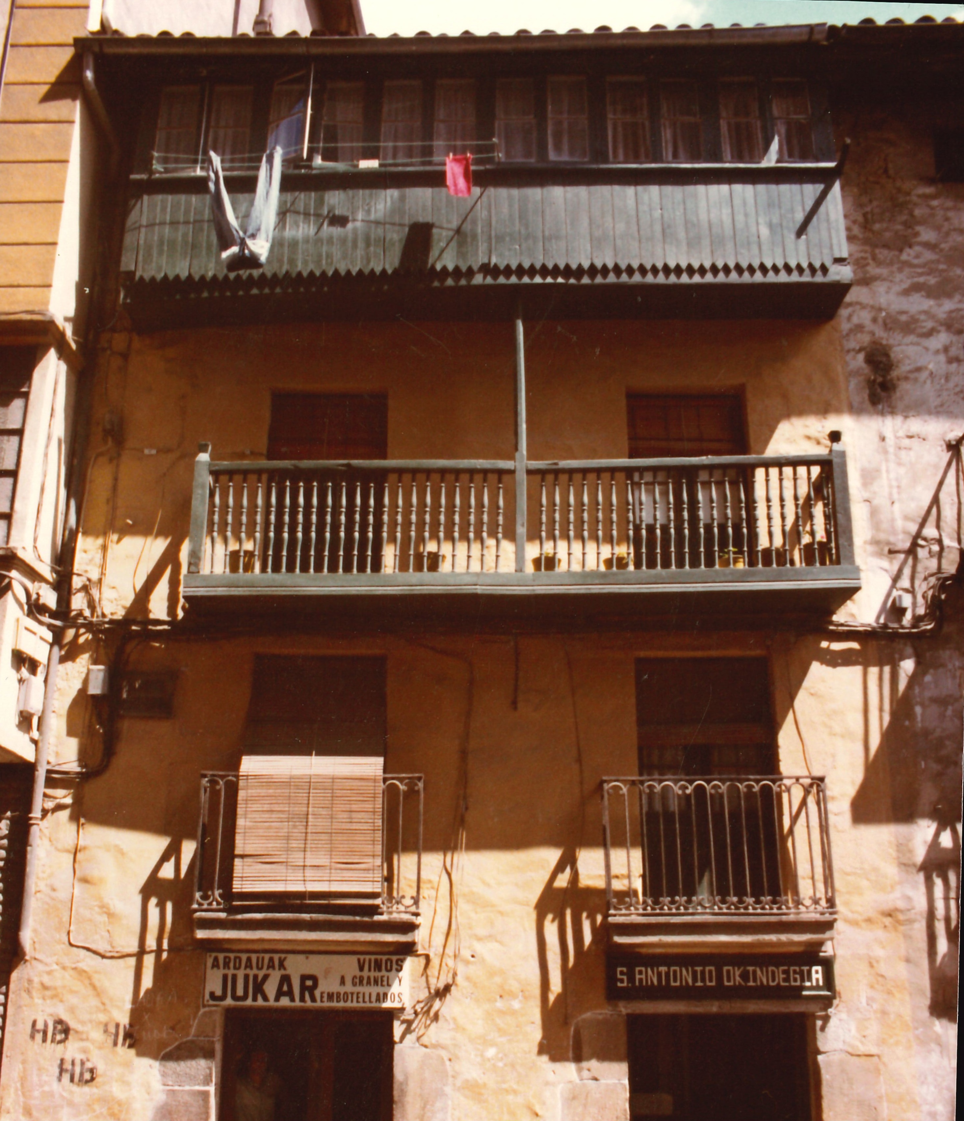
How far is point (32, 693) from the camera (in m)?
9.508
